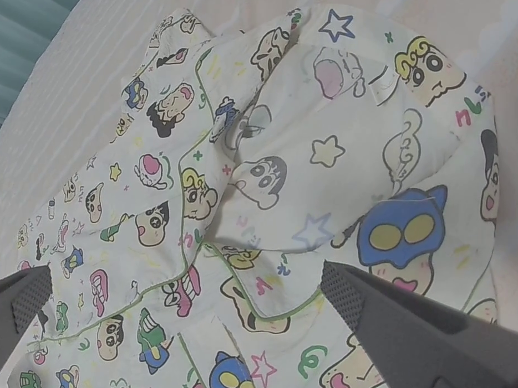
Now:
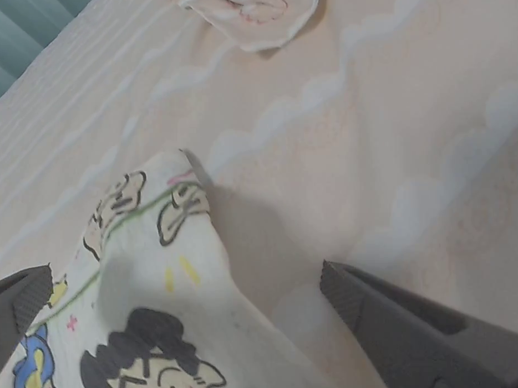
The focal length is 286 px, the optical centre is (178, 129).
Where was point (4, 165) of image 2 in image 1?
[75, 73]
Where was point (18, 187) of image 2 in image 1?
[96, 70]
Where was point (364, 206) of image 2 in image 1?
out of view
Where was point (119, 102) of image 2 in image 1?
[151, 5]
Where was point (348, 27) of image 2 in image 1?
out of view
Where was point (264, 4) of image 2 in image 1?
out of view
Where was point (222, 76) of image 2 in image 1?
out of view
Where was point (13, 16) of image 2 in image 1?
out of view
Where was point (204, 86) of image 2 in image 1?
out of view
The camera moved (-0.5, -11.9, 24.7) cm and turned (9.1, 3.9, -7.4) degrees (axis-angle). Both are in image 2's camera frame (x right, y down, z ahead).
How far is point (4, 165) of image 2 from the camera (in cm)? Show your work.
In image 1: (75, 73)
Lens distortion: too large to triangulate
Depth by eye ≈ 40.0 cm
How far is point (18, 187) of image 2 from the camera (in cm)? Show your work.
In image 1: (96, 70)
Lens distortion: too large to triangulate
Depth by eye ≈ 30.1 cm
